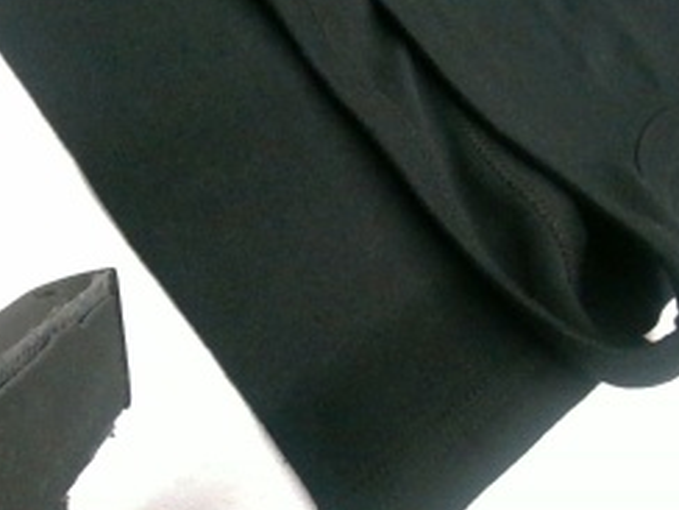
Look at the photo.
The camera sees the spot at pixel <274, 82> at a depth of 6.7 inches.
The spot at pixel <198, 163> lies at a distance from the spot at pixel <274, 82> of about 1.4 inches.
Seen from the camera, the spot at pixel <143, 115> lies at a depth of 6.0 inches.
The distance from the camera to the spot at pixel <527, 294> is 6.2 inches.
